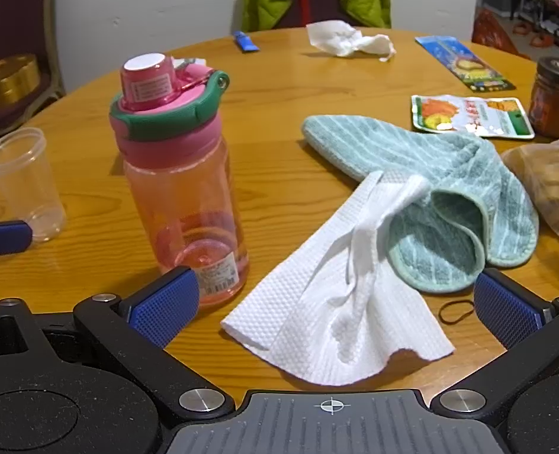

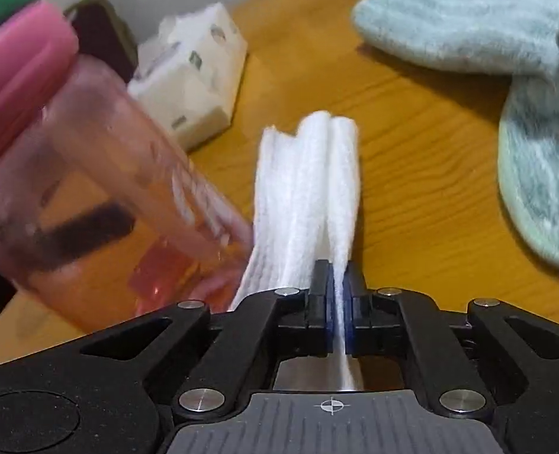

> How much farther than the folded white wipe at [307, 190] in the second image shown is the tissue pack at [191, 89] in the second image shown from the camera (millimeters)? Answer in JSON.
{"estimate_mm": 177}
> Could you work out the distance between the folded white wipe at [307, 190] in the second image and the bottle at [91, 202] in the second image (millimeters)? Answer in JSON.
{"estimate_mm": 74}
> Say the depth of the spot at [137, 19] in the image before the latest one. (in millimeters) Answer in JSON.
{"estimate_mm": 1641}
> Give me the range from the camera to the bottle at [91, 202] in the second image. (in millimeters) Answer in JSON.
{"estimate_mm": 133}
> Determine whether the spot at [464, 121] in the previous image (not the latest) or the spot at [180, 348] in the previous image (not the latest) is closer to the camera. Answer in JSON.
{"estimate": "spot at [180, 348] in the previous image (not the latest)"}
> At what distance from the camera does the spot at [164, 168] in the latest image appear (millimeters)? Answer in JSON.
{"estimate_mm": 150}
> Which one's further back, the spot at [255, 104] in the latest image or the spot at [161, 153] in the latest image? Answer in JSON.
{"estimate": "spot at [255, 104] in the latest image"}
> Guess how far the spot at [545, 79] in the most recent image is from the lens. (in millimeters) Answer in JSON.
{"estimate_mm": 141}
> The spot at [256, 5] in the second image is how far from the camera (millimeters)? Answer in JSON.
{"estimate_mm": 607}
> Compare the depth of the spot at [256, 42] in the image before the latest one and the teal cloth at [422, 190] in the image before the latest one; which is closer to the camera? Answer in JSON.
{"estimate": "teal cloth at [422, 190] in the image before the latest one"}
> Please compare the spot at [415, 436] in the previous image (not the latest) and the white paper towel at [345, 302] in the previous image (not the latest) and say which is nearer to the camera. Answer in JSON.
{"estimate": "spot at [415, 436] in the previous image (not the latest)"}
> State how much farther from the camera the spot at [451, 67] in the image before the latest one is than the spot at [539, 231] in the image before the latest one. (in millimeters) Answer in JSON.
{"estimate_mm": 289}
